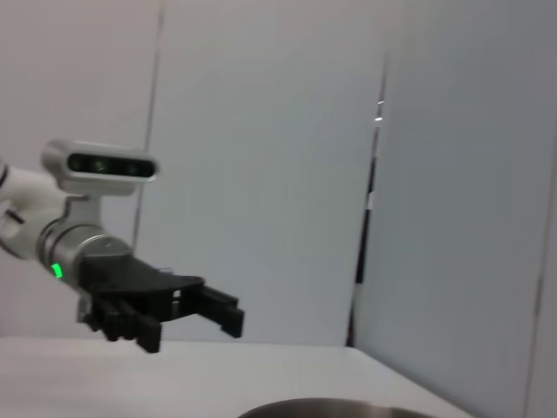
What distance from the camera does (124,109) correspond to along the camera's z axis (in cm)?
85.5

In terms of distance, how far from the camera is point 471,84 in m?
0.819

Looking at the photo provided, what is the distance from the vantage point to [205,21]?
0.889 m

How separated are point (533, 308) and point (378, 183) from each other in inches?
16.02

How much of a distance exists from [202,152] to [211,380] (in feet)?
1.194

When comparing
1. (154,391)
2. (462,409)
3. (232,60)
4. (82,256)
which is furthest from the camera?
(232,60)

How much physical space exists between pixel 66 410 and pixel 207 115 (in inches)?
19.57

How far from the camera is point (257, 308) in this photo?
95.7 centimetres

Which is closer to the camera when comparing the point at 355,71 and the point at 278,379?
the point at 278,379

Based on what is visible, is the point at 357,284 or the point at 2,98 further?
the point at 357,284

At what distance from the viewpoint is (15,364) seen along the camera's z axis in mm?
691

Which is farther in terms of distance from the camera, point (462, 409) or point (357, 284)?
point (357, 284)

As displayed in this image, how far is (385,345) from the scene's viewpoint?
38.01 inches

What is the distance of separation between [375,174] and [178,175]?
375 millimetres

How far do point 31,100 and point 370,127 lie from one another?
573 mm

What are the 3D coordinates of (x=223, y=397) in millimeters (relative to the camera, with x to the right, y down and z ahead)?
(-67, 231, 676)

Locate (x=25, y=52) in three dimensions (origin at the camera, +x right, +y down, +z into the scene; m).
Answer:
(-0.366, -0.226, 0.804)

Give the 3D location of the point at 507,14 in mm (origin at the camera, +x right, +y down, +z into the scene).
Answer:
(318, -271, 764)

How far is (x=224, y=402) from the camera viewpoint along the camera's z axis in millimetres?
662

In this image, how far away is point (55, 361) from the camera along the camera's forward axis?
0.721 metres

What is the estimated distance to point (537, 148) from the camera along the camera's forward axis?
0.695 m

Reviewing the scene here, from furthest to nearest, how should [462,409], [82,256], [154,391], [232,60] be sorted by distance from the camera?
[232,60] > [462,409] > [154,391] > [82,256]

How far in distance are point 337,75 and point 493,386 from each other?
1.872ft
